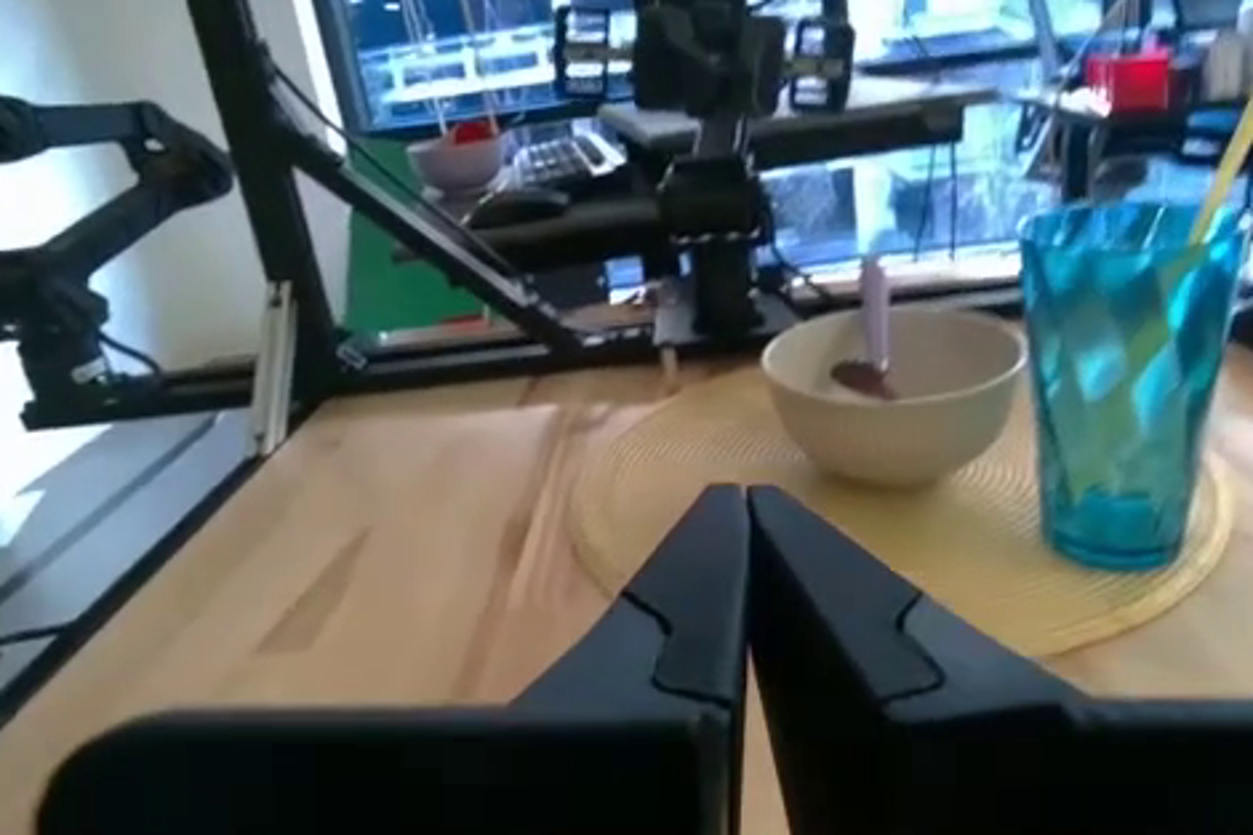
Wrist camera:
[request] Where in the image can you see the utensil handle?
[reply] (875, 324)
